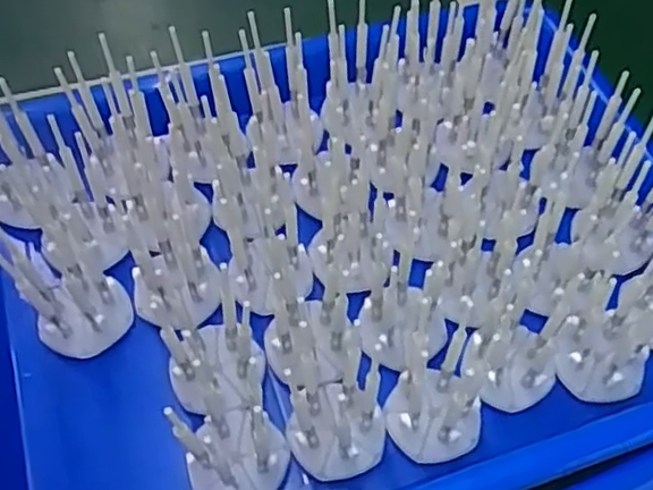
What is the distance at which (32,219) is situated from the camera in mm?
352

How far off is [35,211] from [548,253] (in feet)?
0.785

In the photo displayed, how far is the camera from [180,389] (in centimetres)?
30.4

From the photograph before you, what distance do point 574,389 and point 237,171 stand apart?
0.603 feet

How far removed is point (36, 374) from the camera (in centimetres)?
31.9

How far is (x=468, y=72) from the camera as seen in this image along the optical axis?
38.0 cm

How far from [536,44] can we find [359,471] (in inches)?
8.50

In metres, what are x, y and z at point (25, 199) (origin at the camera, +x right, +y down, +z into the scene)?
(-0.140, -0.021, 0.347)

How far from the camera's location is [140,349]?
0.325 metres

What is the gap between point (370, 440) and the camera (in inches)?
11.48

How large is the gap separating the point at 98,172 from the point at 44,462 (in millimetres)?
132

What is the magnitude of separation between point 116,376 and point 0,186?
10.4 centimetres

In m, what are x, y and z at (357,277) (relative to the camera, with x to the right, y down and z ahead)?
(0.014, 0.015, 0.328)

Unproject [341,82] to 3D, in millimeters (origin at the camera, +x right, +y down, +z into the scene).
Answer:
(8, -80, 362)

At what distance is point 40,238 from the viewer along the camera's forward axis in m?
0.355

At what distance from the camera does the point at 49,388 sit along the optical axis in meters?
0.316

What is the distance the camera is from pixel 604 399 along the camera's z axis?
0.305m
